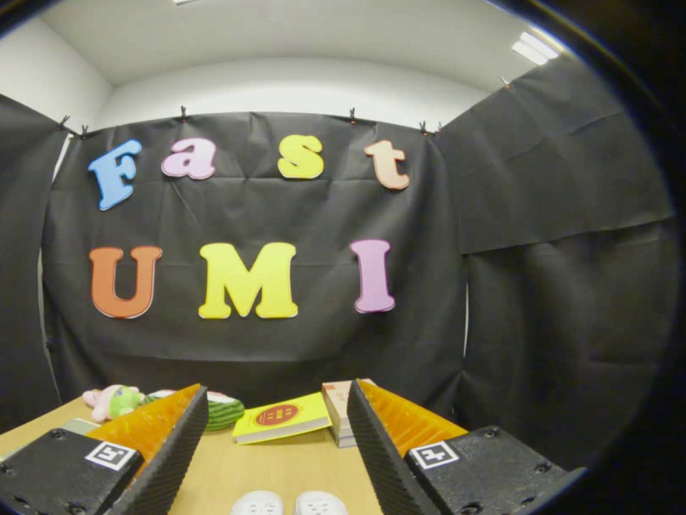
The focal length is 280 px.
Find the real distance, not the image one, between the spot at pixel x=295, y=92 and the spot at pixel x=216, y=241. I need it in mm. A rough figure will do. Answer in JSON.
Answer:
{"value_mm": 1132}
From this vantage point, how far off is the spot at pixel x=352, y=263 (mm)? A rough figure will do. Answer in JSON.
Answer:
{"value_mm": 1090}
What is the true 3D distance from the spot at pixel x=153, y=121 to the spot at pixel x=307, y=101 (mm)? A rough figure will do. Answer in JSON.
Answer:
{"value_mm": 843}
